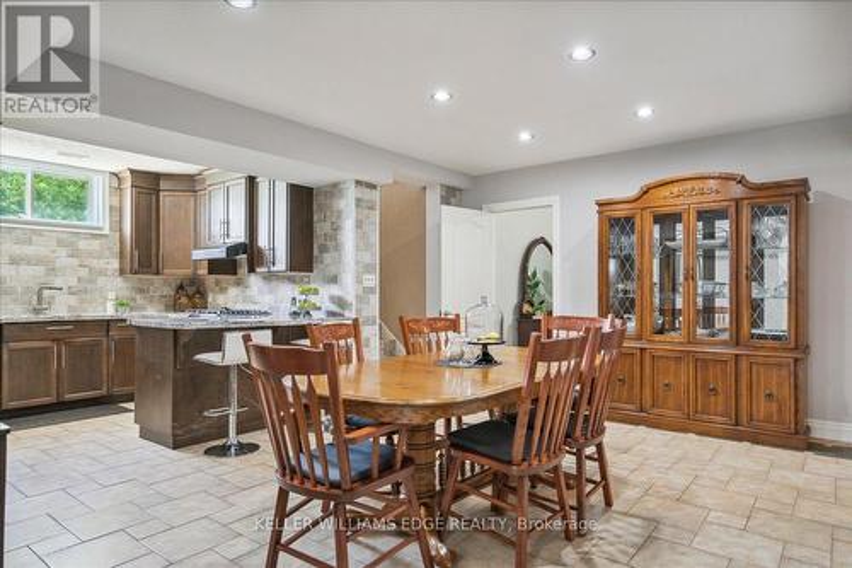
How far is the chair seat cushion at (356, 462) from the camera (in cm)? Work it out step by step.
Endpoints: (301, 465), (393, 460)
True span: about 36.0 cm
Span in the image = sqrt((393 - 301)^2 + (465 - 460)^2) = 92 px
Focal length: about 520 px
Distance = focal length * true span / span in the image = 520 * 36.0 / 92 = 203.5 cm
